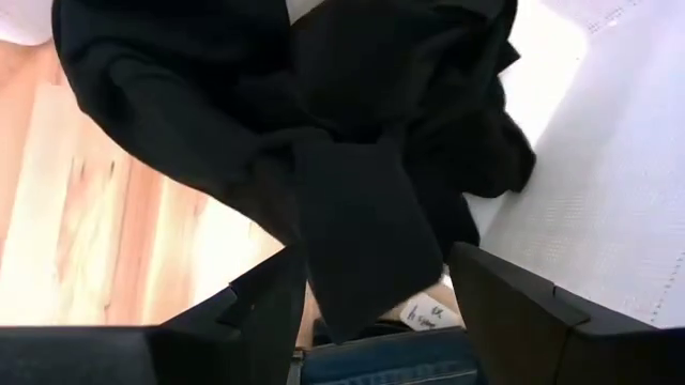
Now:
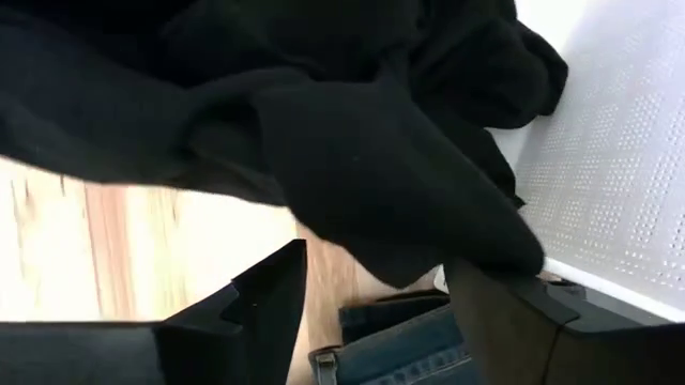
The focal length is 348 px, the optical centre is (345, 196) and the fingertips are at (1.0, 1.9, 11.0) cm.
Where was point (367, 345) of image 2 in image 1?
[331, 350]
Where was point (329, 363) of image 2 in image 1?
[297, 358]
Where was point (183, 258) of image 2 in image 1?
[194, 250]
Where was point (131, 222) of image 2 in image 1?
[158, 210]
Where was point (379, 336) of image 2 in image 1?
[343, 345]
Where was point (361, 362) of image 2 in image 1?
[322, 363]
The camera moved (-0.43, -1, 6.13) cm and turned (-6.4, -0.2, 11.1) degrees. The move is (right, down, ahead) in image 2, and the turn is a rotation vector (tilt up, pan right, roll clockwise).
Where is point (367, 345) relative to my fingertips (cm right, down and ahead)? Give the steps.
In image 1: (331, 350)
Lens distortion: small
Corrected for the turn = (331, 350) rotated by (6.4, 0.2, -11.1) degrees = (358, 305)
Shift in y = 305 - 345 = -40 px
Pixels from centre = 305 - 196 = 109 px
Depth = (focal length × move down - pixels from centre × move ahead) / shift = (348 × (-1) - 109 × 6.13) / (-40) = (-348 - 668.17) / (-40) = -1016.17 / (-40) = 25.4 cm
Right of the camera ≈ 1.6 cm
Down from the camera ≈ 11.1 cm
From the fingertips = (right, down, depth) - fingertips = (1.6, 11.1, 25.4) - (1.0, 1.9, 11.0) = (0.6, 9.2, 14.4) cm
Is that point where the fingertips would close? no
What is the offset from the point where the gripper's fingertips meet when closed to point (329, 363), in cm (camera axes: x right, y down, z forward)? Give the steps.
In image 1: (297, 358)
Lens distortion: small
Corrected for the turn = (297, 358) rotated by (6.4, 0.2, -11.1) degrees = (327, 319)
Shift in y = 319 - 363 = -44 px
Pixels from centre = 319 - 196 = 123 px
Depth = (focal length × move down - pixels from centre × move ahead) / shift = (348 × (-1) - 123 × 6.13) / (-44) = (-348 - 753.99) / (-44) = -1101.99 / (-44) = 25.0 cm
Right of the camera = (x - centre x) × depth / focal length = (329 - 345) × 25.0 / 348 = -1.1 cm
Down from the camera = (y - centre y) × depth / focal length = (363 - 196) × 25.0 / 348 = 12.0 cm
From the fingertips = (right, down, depth) - fingertips = (-1.1, 12.0, 25.0) - (1.0, 1.9, 11.0) = (-2.1, 10.1, 14.0) cm
Is that point where the fingertips would close? no
